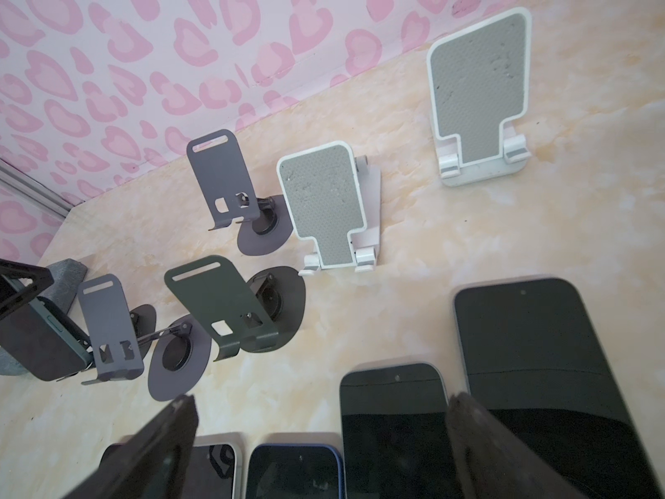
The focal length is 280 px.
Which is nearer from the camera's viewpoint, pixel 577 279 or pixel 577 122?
pixel 577 279

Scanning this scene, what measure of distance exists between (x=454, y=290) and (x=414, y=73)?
0.943 ft

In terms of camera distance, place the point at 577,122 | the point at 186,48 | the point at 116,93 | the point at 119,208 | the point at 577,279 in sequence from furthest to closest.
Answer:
the point at 119,208 → the point at 116,93 → the point at 186,48 → the point at 577,122 → the point at 577,279

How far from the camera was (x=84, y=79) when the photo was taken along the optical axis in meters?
0.454

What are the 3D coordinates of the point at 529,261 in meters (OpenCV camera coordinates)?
(0.141, 0.008, 0.207)

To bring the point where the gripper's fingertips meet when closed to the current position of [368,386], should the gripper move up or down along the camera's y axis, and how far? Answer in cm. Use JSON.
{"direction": "down", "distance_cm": 3.8}

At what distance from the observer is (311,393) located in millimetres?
218

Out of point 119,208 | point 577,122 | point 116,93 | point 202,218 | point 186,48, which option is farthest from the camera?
point 119,208

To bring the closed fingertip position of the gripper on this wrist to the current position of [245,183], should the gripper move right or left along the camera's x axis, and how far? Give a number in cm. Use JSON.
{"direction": "left", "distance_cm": 7.9}

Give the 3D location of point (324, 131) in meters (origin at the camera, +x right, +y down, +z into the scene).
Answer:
(-0.012, -0.152, 0.385)

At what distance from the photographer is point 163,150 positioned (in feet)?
1.848

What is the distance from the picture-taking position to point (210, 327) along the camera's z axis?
223 millimetres

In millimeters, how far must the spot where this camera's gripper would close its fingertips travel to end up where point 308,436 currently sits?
134

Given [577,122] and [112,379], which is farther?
[577,122]

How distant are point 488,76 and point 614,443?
0.220 metres

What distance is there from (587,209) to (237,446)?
0.308m

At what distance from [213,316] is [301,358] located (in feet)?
0.260

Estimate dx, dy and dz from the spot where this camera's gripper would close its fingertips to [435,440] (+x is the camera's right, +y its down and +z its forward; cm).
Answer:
(6.6, 5.5, 7.4)

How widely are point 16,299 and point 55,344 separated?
0.186 ft

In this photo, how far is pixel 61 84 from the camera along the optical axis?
0.459 metres

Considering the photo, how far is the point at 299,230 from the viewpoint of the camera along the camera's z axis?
0.802 ft

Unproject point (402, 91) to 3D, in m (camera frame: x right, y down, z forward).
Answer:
(0.088, -0.189, 0.362)

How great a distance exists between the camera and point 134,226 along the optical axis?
1.533 ft

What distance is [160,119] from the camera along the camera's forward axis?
51.2 cm

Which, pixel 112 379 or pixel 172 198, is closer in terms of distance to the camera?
pixel 112 379

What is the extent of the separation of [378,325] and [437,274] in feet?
0.200

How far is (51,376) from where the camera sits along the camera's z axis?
27.0cm
